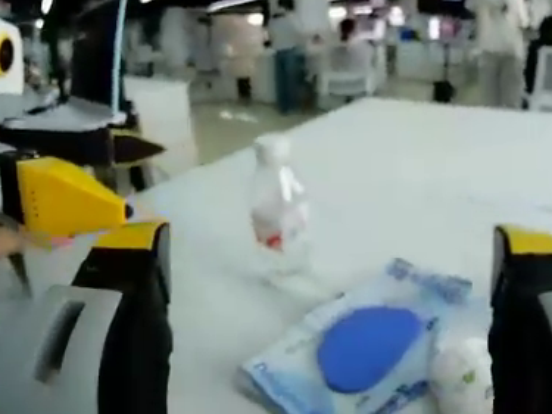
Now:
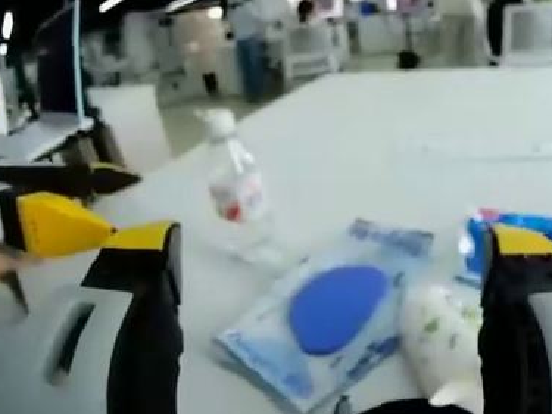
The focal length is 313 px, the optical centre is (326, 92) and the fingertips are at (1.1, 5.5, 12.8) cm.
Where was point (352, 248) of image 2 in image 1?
[390, 288]
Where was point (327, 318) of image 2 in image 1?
[357, 357]
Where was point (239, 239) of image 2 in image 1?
[273, 264]
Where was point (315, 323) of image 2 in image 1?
[344, 360]
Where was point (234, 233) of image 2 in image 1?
[269, 259]
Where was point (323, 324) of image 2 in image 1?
[352, 362]
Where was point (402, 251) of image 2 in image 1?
[439, 296]
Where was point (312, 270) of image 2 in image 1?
[347, 306]
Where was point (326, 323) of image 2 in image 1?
[355, 361]
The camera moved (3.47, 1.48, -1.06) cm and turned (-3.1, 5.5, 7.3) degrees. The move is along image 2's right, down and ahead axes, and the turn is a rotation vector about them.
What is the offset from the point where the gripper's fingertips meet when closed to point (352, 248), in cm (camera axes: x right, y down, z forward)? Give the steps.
Match in image 1: (390, 288)
Lens distortion: too large to triangulate
Estimated depth ≈ 30.4 cm
Right of the camera ≈ 2.7 cm
Down from the camera ≈ 16.7 cm
Offset = (right, down, depth) − fingertips = (2.7, 16.7, 30.4) − (1.1, 5.5, 12.8) = (1.6, 11.2, 17.6) cm
Between the fingers? no
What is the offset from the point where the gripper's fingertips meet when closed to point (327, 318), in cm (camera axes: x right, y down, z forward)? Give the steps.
Match in image 1: (357, 357)
Lens distortion: too large to triangulate
Estimated depth ≈ 21.9 cm
Right of the camera ≈ 0.0 cm
Down from the camera ≈ 19.6 cm
Offset = (right, down, depth) − fingertips = (0.0, 19.6, 21.9) − (1.1, 5.5, 12.8) = (-1.1, 14.1, 9.1) cm
Between the fingers? no
